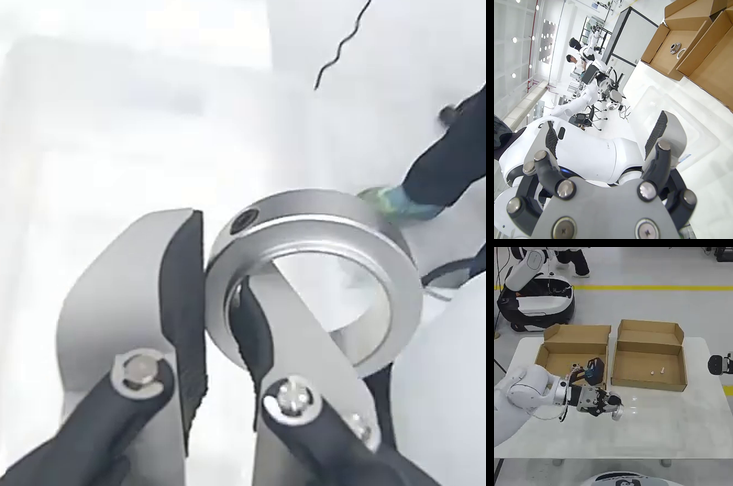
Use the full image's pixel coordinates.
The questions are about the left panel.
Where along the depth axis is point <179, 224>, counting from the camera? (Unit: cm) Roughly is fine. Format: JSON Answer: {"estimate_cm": 12}
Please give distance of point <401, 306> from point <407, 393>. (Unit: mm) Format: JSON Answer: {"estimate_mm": 308}
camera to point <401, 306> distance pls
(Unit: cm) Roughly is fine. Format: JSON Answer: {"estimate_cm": 13}
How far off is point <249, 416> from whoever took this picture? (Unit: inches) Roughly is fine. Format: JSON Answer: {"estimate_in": 13}
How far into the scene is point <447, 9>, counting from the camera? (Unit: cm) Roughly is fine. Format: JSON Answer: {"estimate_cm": 207}
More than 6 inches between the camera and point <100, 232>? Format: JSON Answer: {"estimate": true}
